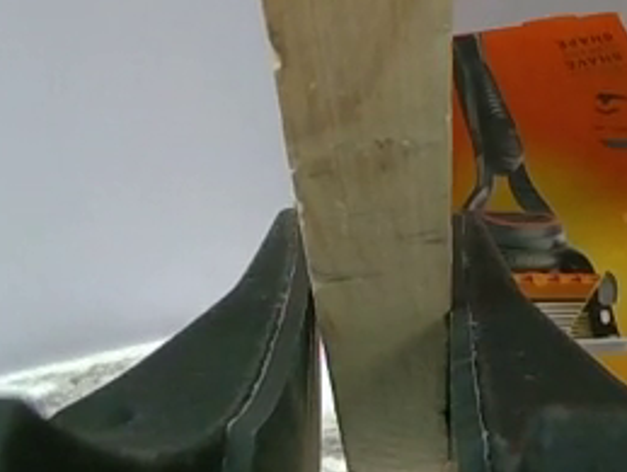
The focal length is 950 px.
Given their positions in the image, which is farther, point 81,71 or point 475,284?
point 81,71

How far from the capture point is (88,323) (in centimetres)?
52.5

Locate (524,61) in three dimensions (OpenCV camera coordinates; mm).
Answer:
(69, -57, 303)

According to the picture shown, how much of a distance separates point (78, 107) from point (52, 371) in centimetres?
18.0

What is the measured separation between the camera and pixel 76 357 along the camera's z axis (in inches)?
21.26

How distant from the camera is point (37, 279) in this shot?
491 mm

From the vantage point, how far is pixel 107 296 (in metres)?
0.510

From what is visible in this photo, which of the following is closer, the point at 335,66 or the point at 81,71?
the point at 335,66

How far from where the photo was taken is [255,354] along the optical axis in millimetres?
94

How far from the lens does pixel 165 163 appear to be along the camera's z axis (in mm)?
445

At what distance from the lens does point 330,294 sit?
103 millimetres

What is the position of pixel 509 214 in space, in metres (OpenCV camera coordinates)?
(0.056, -0.006, 0.265)

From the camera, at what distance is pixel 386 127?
8.5cm

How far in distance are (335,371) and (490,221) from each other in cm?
15.9

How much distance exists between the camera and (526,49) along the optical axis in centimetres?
30.7

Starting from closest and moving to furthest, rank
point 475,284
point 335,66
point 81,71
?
point 335,66, point 475,284, point 81,71

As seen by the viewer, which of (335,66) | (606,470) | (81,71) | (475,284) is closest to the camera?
(606,470)

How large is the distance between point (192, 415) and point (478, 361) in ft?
0.090

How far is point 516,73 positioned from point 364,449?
202 mm

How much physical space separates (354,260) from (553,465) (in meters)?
0.062

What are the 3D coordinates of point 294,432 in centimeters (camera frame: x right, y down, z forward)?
(-0.1, 1.8, 9.4)

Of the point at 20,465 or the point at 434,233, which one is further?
the point at 434,233
